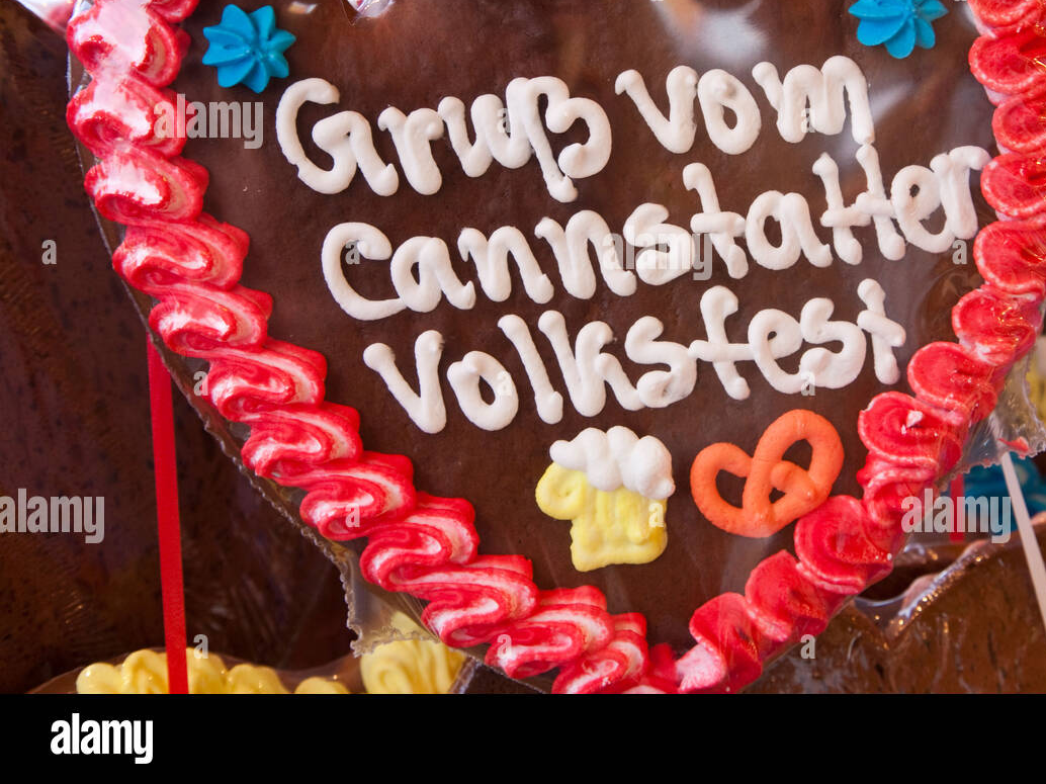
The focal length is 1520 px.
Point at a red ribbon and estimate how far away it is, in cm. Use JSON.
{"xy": [167, 518], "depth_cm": 36.2}
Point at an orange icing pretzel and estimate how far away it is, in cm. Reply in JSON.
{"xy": [770, 476], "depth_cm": 35.4}
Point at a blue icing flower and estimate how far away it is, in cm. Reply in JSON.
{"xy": [897, 9], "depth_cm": 34.4}
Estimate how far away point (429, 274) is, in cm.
34.1
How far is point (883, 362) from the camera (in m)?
0.352
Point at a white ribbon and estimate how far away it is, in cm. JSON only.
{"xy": [1037, 564], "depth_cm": 37.9}
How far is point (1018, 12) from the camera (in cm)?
34.5
